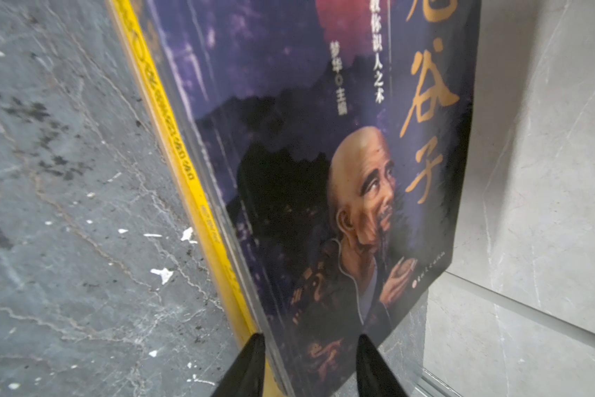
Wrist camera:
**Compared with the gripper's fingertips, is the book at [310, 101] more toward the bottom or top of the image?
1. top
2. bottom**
1

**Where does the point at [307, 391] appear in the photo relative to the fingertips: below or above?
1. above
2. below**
2

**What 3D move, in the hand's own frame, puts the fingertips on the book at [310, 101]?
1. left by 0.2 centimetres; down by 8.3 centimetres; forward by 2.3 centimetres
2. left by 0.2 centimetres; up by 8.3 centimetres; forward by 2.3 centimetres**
2

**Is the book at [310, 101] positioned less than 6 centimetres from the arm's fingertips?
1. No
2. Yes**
1

